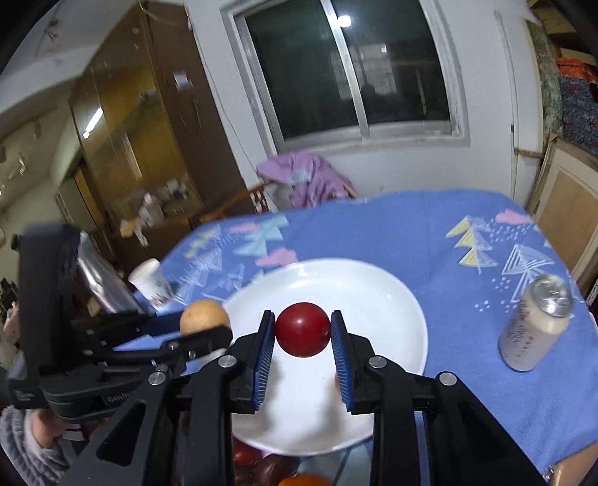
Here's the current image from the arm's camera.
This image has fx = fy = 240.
[request] How far from the camera would you say point (306, 362) is? Report lengths in inches.
[reply] 9.5
[request] How far from the camera would you say point (174, 279) is? Report lengths in inches.
[reply] 19.4
[request] How far from the camera would you say point (328, 361) is? Report lengths in inches.
[reply] 9.3
[request] How far from the camera would you say point (398, 153) is? Report lengths in inches.
[reply] 44.3
[request] How far from the camera would you say point (440, 376) is? Report lengths in inches.
[reply] 2.3
[request] How far from the camera would you say point (492, 188) is? Report lengths in inches.
[reply] 39.2
